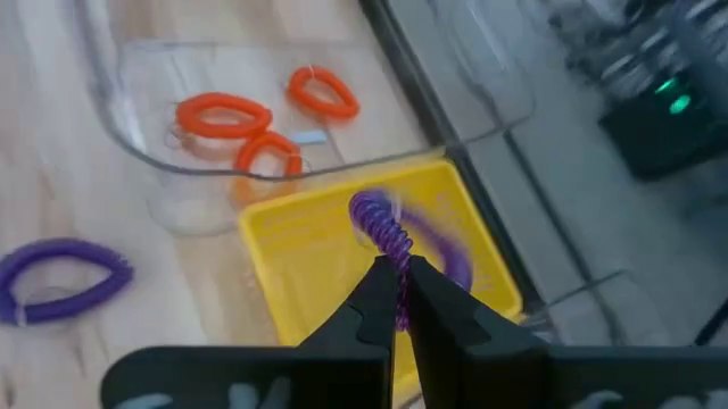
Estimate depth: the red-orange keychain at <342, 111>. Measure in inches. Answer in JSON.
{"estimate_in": 11.4}

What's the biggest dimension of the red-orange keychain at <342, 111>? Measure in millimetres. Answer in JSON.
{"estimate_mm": 58}

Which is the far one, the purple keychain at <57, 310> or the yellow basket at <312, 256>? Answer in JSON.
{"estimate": "yellow basket"}

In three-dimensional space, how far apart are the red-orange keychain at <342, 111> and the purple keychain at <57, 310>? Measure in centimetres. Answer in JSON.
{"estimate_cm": 21.3}

